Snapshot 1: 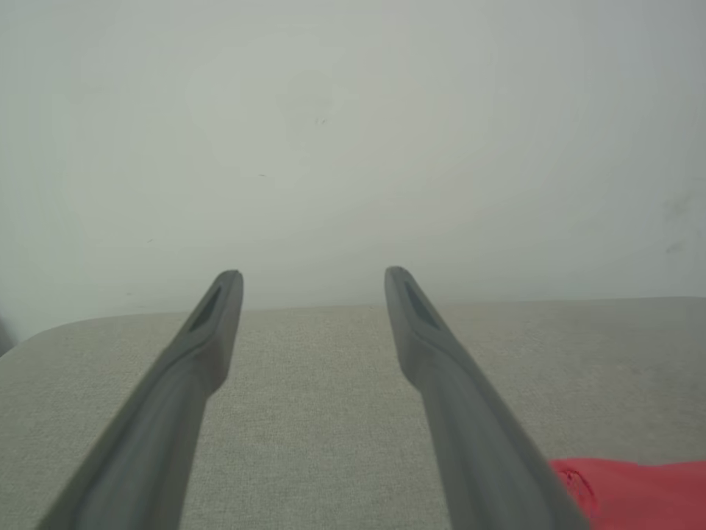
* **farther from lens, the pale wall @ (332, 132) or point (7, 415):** the pale wall @ (332, 132)
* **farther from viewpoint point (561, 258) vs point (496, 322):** point (561, 258)
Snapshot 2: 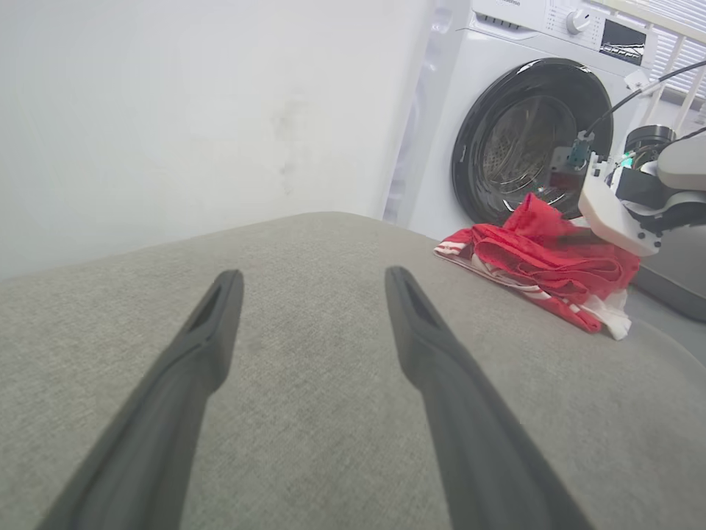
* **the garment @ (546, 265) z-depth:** 348 mm
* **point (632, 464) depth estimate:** 200 mm
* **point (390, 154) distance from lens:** 1012 mm
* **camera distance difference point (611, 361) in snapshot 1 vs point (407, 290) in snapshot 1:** 310 mm
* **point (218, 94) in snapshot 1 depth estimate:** 548 mm
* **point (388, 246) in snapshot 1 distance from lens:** 687 mm
